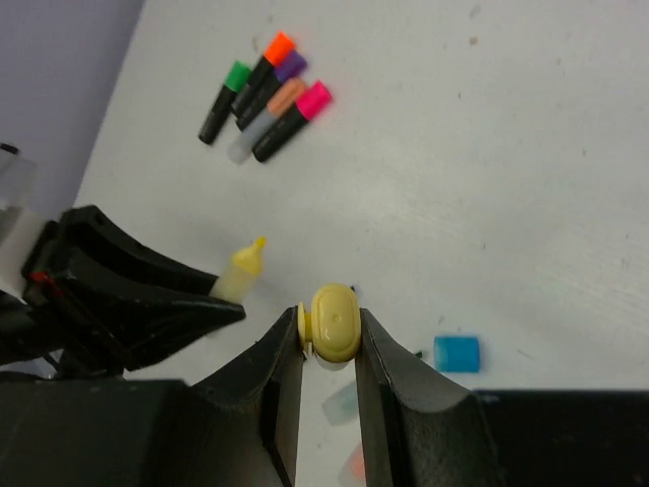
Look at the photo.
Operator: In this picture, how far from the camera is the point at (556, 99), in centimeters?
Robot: Somewhere near 29.1 centimeters.
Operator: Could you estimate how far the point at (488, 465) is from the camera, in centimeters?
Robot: Somewhere near 3.3 centimeters.
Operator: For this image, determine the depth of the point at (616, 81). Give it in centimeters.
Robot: I'd say 27.3 centimeters.
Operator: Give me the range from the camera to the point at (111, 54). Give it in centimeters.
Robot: Somewhere near 66.8 centimeters.
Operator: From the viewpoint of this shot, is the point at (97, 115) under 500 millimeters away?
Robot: no
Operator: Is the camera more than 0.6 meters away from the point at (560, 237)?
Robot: no
